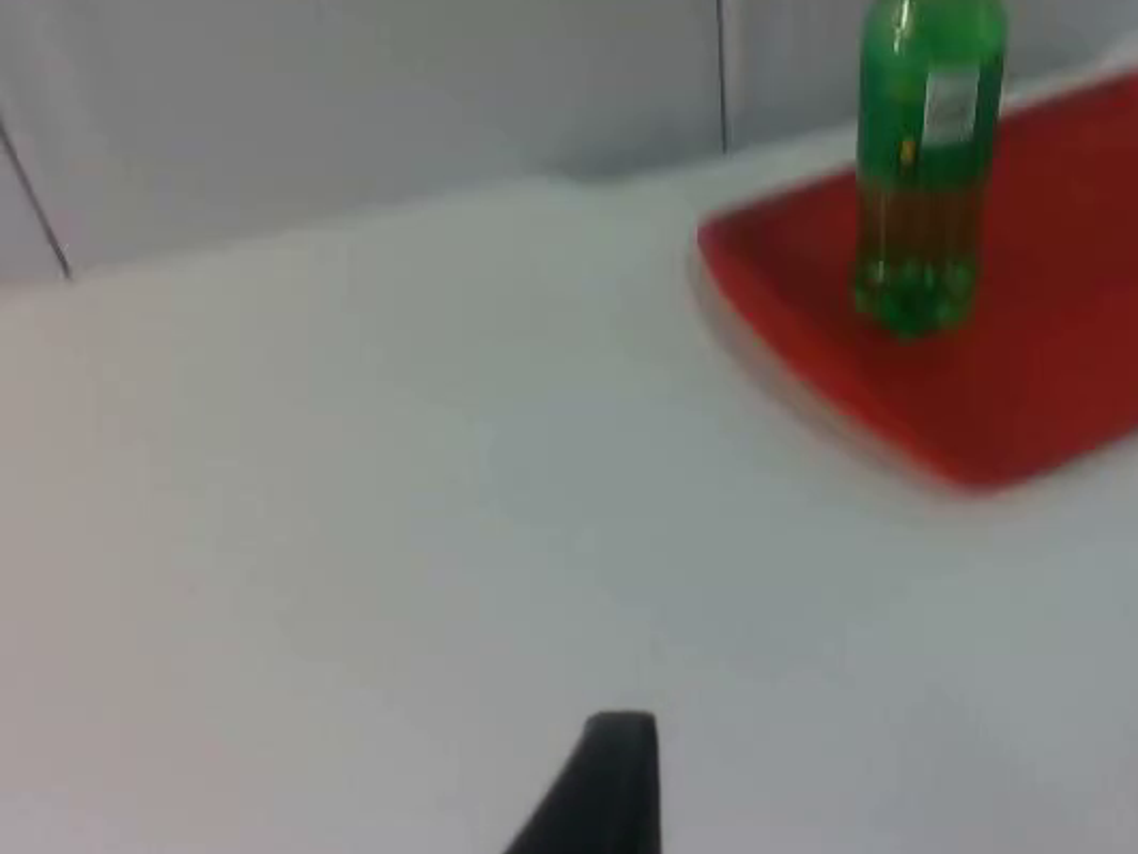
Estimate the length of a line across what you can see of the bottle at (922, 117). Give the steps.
Physical size ~ 6.0 cm
Endpoints: (860, 113), (995, 122)
Size in pixels = sqrt((995 - 860)**2 + (122 - 113)**2) = 135 px
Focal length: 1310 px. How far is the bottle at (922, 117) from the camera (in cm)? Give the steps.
Depth = focal length * physical size / size in pixels = 1310 * 6.0 / 135 = 58.2 cm
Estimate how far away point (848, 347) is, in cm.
65.7
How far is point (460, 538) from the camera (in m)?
0.575
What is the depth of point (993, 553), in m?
0.557
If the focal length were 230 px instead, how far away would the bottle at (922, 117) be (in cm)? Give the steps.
Depth = focal length * physical size / size in pixels = 230 * 6.0 / 135 = 10.2 cm
